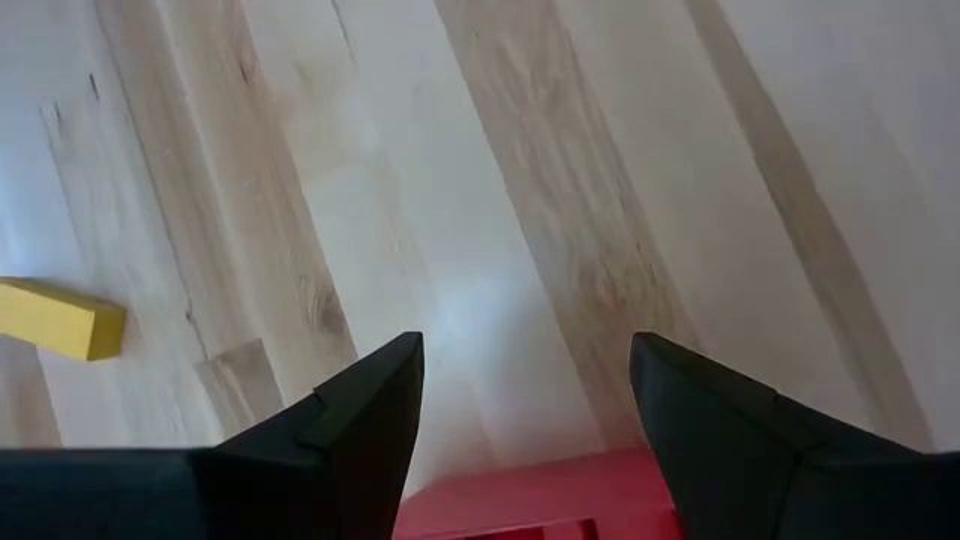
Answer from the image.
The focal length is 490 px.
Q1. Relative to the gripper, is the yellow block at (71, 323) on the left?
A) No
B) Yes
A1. B

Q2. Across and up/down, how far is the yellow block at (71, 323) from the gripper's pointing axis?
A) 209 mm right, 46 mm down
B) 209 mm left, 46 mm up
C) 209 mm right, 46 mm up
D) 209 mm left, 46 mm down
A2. D

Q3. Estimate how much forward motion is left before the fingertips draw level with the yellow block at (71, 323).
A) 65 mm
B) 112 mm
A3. B

